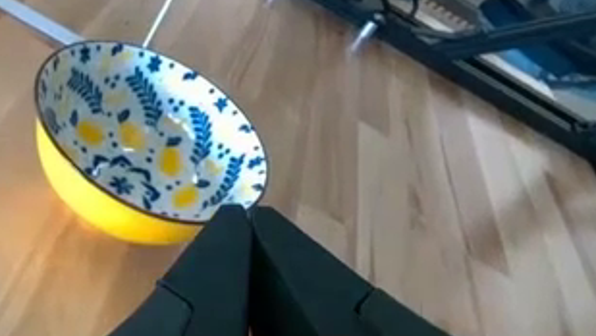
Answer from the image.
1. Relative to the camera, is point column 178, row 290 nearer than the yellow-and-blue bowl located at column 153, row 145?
yes
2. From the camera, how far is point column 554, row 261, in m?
0.549 meters
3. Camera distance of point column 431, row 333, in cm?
6.8 centimeters
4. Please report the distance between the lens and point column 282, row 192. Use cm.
40.8 centimeters
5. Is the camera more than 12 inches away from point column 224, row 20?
yes
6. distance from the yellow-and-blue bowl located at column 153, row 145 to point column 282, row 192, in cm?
10.1 centimeters
